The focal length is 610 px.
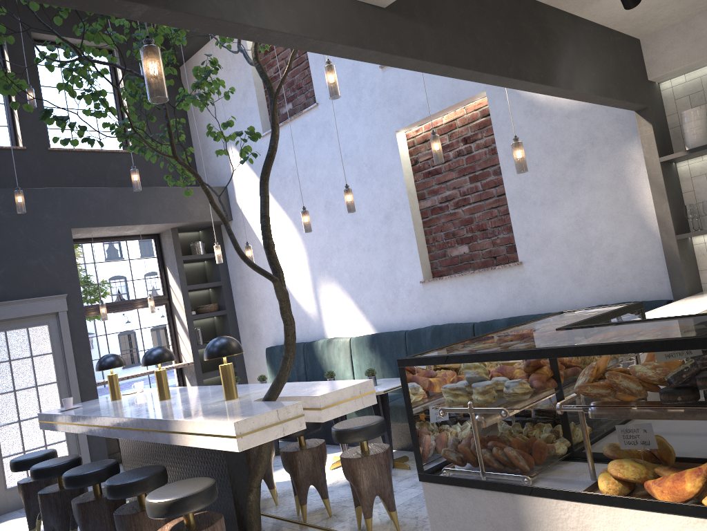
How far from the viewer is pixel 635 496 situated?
1.65 metres

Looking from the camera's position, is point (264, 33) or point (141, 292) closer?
point (264, 33)

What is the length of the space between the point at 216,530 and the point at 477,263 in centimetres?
371

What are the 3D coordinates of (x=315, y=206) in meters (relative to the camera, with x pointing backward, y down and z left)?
(-7.48, -0.79, 0.46)

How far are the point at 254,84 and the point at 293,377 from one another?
390cm

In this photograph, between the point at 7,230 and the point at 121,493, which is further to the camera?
the point at 7,230

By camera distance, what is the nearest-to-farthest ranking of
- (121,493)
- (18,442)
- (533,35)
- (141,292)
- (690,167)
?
(533,35)
(121,493)
(690,167)
(18,442)
(141,292)

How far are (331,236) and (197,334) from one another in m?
2.74

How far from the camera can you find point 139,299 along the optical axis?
8.51 metres

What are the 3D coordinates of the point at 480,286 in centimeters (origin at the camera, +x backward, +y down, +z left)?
(-583, 15, -121)

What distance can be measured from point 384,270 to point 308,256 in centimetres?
133

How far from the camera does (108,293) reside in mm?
8280

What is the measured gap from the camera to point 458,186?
6.08 m

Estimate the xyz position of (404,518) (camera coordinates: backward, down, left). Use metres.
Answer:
(-4.22, 1.70, -0.35)

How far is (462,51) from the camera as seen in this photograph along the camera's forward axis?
9.35ft

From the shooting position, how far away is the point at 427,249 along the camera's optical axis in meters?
6.45

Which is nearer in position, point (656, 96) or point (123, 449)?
point (656, 96)

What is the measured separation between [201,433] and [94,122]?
22.3ft

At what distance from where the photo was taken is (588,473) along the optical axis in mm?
1748

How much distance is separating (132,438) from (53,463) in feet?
3.57

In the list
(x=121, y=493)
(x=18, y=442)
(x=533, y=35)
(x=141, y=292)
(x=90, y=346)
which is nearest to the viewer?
(x=533, y=35)

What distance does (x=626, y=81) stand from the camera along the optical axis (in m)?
4.09

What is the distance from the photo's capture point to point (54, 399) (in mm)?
6929
